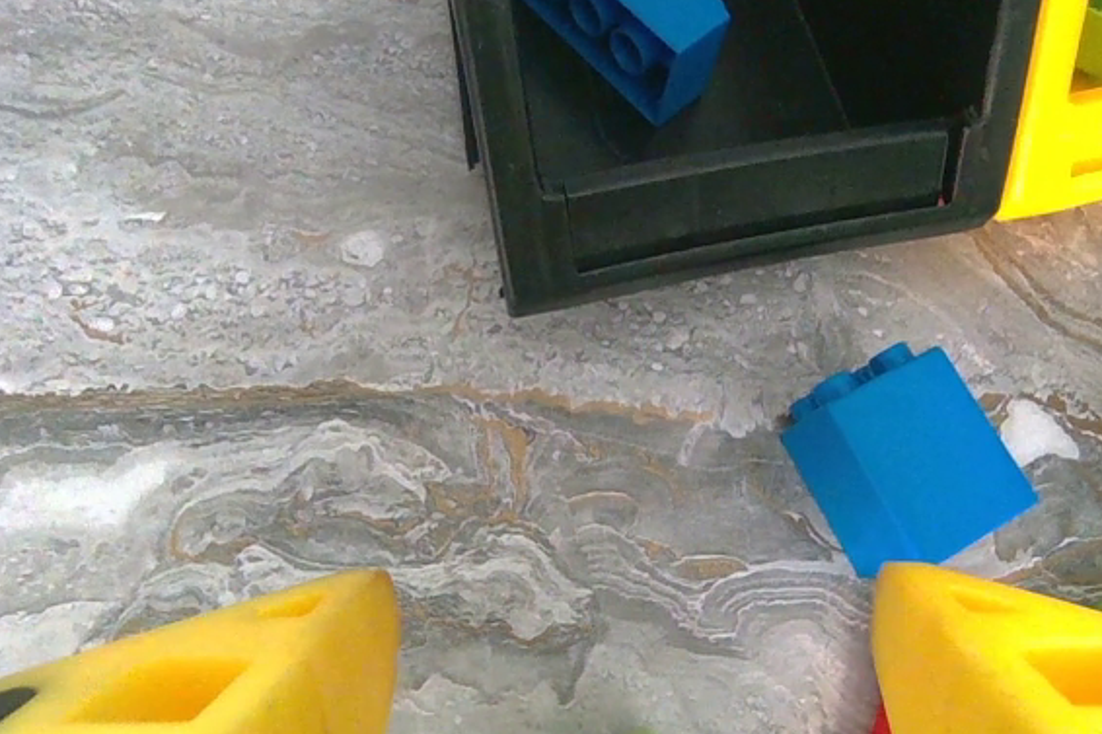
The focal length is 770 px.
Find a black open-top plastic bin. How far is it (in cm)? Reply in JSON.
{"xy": [760, 203], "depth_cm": 16.8}
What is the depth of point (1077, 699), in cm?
7.0
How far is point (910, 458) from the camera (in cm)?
15.9
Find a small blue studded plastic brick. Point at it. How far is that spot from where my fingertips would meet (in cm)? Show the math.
Where the fingertips would meet: at (631, 609), depth ≈ 9.3 cm
Small blue studded plastic brick: at (904, 462), depth ≈ 15.9 cm
Ahead = object depth - fingertip depth = 15.9 - 9.3 = 6.6 cm
Right of the fingertips ≈ 5.8 cm
Down from the fingertips ≈ -0.6 cm
Straight-line distance = sqrt(ahead^2 + right^2 + down^2) = sqrt(6.6^2 + 5.8^2 + (-0.6)^2) = 8.8 cm
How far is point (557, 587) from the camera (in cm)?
17.1
